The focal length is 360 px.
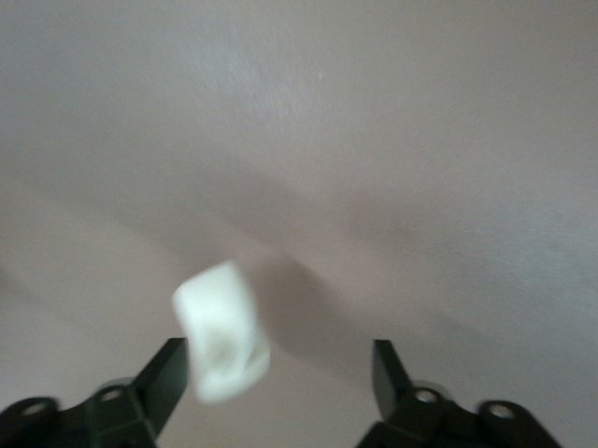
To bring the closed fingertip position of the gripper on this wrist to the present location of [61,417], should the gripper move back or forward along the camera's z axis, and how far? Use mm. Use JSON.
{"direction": "back", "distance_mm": 58}

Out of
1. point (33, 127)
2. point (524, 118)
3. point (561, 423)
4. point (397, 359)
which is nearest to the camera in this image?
point (397, 359)

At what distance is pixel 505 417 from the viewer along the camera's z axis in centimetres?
9.7

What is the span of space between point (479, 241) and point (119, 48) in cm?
26.4

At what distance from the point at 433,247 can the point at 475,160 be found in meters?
0.06

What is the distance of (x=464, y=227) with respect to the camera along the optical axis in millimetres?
224

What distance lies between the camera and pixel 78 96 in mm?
248

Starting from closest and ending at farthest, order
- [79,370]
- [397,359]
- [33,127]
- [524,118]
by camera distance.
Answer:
[397,359]
[524,118]
[33,127]
[79,370]

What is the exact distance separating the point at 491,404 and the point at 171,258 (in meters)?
0.22

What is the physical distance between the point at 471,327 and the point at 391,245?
75 millimetres

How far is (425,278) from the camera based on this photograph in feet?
0.77

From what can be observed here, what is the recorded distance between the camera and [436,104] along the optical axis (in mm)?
213

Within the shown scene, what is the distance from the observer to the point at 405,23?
0.21 metres

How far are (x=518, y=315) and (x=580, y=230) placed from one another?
2.48 inches

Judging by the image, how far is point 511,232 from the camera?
220 mm

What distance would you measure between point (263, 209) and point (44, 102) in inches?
6.85

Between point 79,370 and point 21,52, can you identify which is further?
point 79,370

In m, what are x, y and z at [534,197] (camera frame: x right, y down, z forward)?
(0.139, -0.018, 0.214)

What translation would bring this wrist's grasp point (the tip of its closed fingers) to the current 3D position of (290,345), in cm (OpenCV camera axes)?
(0.2, 2.2, 9.4)

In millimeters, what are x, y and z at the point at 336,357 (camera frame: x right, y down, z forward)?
(25, 91, 254)

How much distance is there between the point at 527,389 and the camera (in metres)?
0.24

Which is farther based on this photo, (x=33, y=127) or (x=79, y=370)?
(x=79, y=370)

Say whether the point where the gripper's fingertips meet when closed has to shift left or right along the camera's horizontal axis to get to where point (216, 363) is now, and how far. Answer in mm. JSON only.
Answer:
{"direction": "left", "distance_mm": 38}

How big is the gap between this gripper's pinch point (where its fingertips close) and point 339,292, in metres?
0.09

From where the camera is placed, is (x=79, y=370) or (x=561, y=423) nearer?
(x=561, y=423)

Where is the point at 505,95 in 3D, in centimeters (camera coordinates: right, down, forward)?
(11.7, -7.6, 20.6)

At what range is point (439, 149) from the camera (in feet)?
0.71
